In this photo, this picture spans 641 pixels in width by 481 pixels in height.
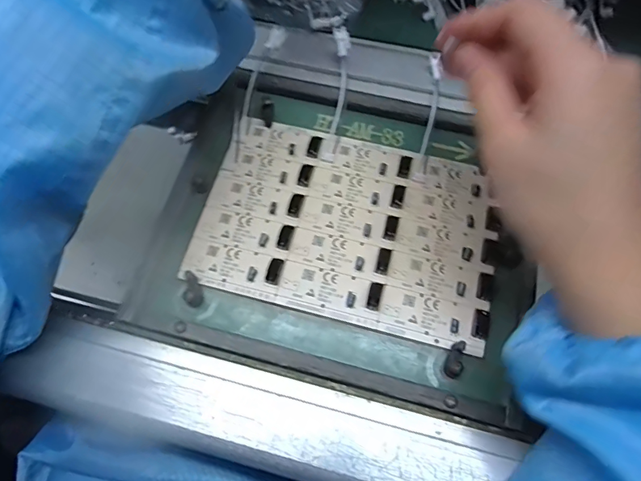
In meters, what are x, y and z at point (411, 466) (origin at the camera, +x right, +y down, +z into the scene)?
(0.048, 0.119, 0.226)

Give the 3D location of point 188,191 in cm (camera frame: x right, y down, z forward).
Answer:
(-8.9, -3.3, 29.0)

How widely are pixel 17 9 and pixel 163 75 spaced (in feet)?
0.185

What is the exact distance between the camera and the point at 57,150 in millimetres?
180

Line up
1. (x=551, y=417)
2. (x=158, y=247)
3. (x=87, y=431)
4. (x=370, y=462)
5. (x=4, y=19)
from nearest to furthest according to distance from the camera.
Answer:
(x=4, y=19)
(x=551, y=417)
(x=370, y=462)
(x=158, y=247)
(x=87, y=431)

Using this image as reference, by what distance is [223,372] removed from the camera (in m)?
0.247

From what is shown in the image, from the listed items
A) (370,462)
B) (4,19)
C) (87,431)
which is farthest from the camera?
(87,431)

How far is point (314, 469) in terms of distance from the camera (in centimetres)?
22.6

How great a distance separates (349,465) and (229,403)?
2.87 inches

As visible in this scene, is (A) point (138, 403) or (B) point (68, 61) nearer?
(B) point (68, 61)

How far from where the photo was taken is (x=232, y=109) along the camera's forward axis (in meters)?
0.313

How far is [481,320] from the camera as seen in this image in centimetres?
26.1

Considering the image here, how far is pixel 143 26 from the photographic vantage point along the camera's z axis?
0.201 m

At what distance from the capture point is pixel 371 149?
30.8cm

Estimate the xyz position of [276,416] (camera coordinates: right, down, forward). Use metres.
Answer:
(-0.024, 0.096, 0.236)

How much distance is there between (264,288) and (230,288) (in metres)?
0.021

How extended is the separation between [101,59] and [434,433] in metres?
0.246

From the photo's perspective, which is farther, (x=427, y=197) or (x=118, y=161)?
(x=118, y=161)

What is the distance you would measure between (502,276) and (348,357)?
0.362ft

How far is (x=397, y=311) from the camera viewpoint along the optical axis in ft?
0.873

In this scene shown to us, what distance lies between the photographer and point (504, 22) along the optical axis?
189mm

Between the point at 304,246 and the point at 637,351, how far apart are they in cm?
18.2
